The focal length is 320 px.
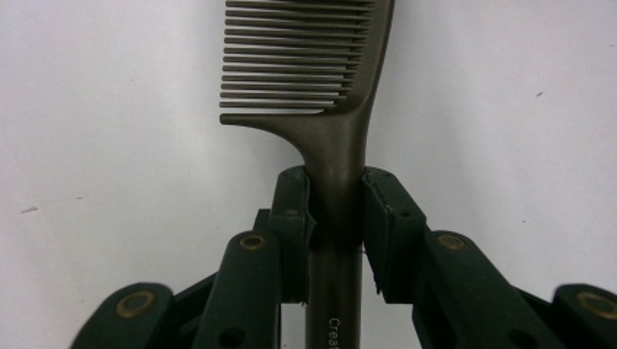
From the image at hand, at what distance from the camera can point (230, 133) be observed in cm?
13.0

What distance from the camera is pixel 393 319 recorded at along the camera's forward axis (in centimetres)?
14.1

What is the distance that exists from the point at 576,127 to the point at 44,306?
0.244 meters

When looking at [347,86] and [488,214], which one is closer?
[347,86]

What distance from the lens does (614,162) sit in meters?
0.148

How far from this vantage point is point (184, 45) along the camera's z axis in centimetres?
12.7

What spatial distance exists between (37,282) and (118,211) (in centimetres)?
4.3

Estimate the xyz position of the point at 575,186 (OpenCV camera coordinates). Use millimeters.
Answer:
(126, 6, 147)

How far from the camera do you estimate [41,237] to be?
0.125 metres

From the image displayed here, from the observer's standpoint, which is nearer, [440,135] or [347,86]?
[347,86]

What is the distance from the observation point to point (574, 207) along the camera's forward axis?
0.148 metres

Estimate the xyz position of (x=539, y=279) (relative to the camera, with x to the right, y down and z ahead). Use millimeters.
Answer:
(110, 50, 149)

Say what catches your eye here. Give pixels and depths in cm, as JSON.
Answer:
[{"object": "comb", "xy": [320, 80], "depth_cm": 8.2}]

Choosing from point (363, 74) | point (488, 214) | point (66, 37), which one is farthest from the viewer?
point (488, 214)

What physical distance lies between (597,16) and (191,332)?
202mm

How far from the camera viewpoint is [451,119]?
0.139m

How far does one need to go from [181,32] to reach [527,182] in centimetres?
16.5

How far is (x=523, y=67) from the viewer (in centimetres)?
14.1
